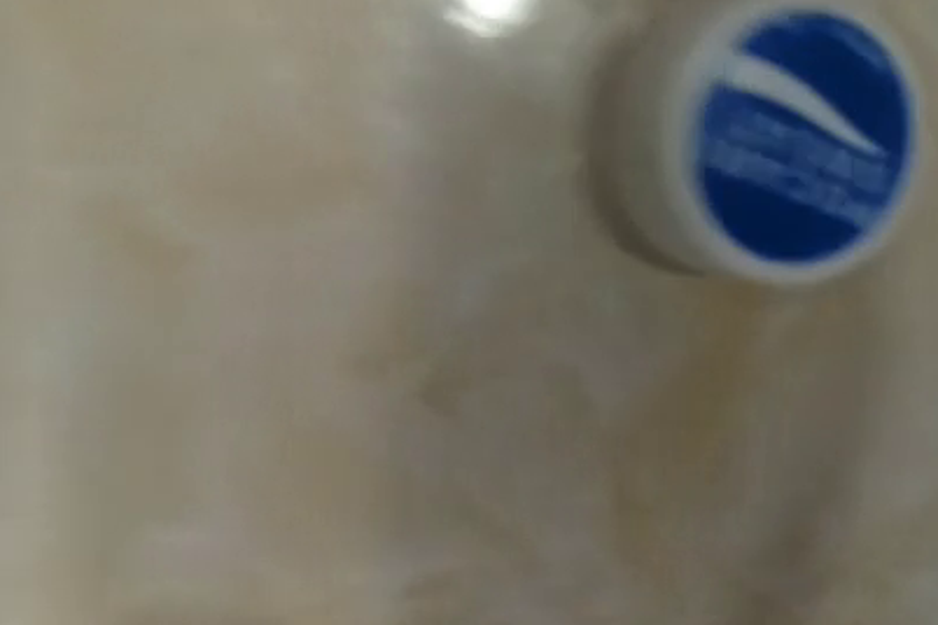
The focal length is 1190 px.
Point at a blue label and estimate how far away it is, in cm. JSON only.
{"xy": [808, 110], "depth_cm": 10.8}
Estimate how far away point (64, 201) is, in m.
0.111
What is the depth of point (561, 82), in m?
0.117
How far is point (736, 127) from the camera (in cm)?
10.8
